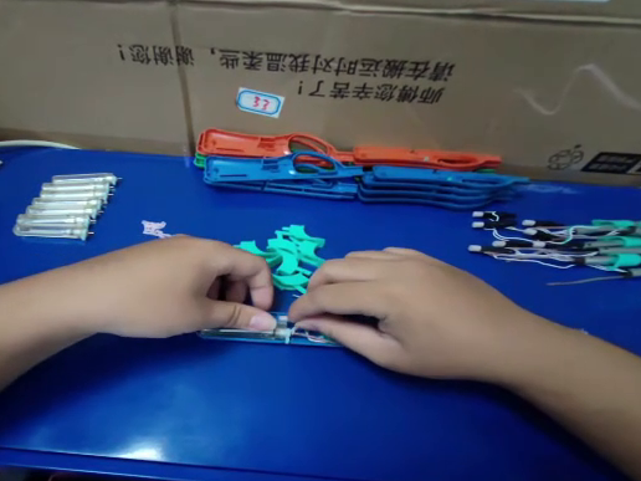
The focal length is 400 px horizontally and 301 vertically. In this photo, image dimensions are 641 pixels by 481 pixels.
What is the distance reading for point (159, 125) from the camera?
16.39 inches

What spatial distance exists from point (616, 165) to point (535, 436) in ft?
1.30

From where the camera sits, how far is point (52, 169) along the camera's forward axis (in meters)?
0.39

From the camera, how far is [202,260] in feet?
0.70

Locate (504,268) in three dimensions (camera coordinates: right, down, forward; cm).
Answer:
(14.9, 3.3, 35.2)

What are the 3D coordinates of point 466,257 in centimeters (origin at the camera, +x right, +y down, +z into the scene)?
(12.0, 2.1, 35.6)

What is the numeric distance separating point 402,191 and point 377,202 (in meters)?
0.03

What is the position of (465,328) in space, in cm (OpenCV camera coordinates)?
(6.9, 5.7, 20.0)

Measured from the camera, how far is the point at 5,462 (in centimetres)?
17.4

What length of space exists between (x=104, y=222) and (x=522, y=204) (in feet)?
1.31

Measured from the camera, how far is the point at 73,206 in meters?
0.34

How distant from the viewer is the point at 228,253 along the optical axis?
0.23 metres

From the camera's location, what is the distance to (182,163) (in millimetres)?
435

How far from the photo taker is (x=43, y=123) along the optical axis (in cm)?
41.0

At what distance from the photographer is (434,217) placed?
402mm
